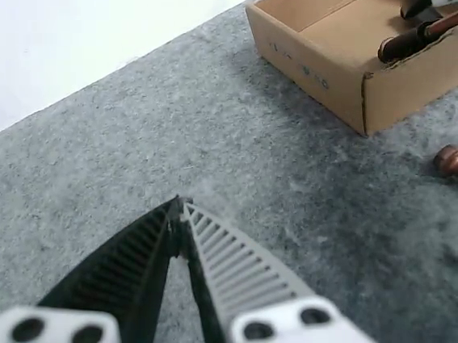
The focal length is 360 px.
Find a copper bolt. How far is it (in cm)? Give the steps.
Pixel: (447, 161)
Endpoints: (445, 146), (445, 176)
Size in the image = 176 − 146 = 30 px
Actual size ≈ 1.7 cm
Distance = focal length × actual size / size in the image = 360 × 1.7 / 30 = 20.4 cm
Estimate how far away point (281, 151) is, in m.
0.25
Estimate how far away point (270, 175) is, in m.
0.24
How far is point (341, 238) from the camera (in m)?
0.19
